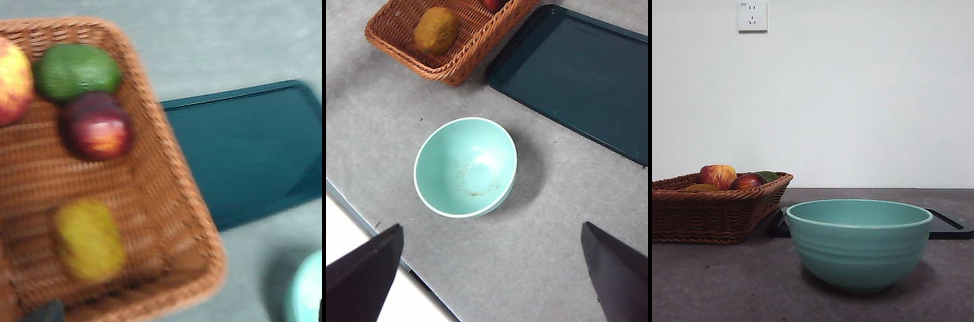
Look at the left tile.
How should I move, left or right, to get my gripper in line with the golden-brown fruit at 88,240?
Pretty sure it's left.
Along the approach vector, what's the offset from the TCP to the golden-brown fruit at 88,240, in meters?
About 0.186 m, forward only.
